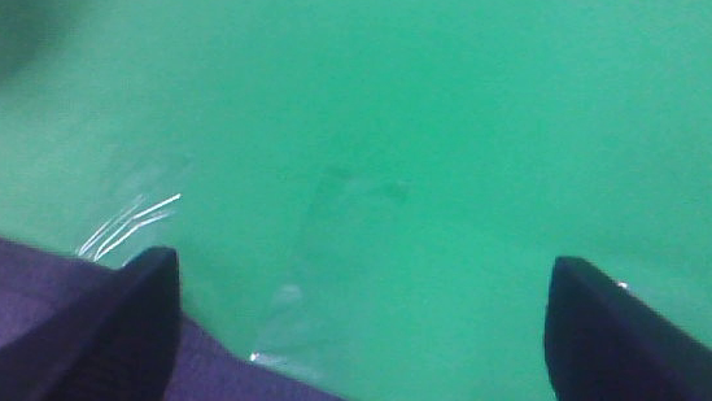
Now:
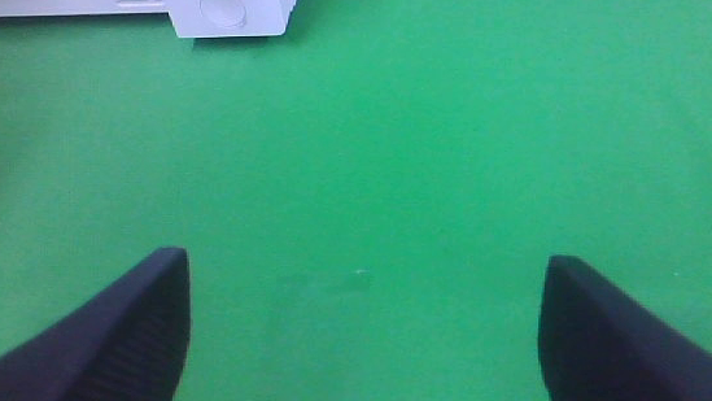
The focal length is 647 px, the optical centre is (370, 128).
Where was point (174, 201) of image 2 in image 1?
[249, 62]
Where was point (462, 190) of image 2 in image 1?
[515, 129]
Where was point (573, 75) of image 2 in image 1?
[664, 40]
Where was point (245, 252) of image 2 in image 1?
[303, 131]
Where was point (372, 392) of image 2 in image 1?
[384, 287]
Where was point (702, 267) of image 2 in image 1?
[710, 268]
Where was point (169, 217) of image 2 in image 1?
[242, 76]
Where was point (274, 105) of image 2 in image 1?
out of view
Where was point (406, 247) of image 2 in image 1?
[448, 169]
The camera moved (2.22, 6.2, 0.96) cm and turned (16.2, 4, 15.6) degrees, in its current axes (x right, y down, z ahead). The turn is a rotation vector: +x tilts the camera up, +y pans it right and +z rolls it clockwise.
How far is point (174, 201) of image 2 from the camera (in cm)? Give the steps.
Match in image 1: (249, 62)
Lens distortion: small
With the camera's turn undone = (249, 62) rotated by (-16.2, -4, -15.6) degrees = (211, 288)
Shift in y = 288 − 201 = 87 px
Pixels from centre = 288 − 128 = 160 px
Depth = (focal length × move down − pixels from centre × move ahead) ÷ shift = (647 × 6.2 − 160 × 0.96) ÷ 87 = (4011.4 − 153.6) ÷ 87 = 3857.8 ÷ 87 = 44.3 cm
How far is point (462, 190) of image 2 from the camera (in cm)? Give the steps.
Match in image 1: (515, 129)
Lens distortion: small
With the camera's turn undone = (515, 129) rotated by (-16.2, -4, -15.6) degrees = (492, 279)
Shift in y = 279 − 190 = 89 px
Pixels from centre = 279 − 128 = 151 px
Depth = (focal length × move down − pixels from centre × move ahead) ÷ shift = (647 × 6.2 − 151 × 0.96) ÷ 89 = (4011.4 − 144.96) ÷ 89 = 3866.44 ÷ 89 = 43.4 cm
